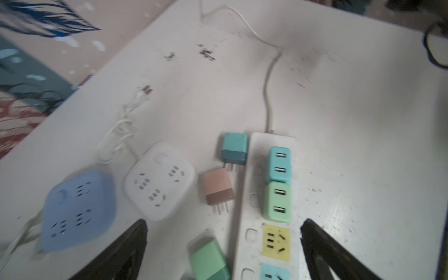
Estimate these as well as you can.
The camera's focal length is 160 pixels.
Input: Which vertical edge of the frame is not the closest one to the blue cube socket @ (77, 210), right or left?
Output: Right.
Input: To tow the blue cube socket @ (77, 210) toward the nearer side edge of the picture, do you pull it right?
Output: No.
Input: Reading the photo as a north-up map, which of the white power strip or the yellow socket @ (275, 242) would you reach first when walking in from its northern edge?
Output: The white power strip.
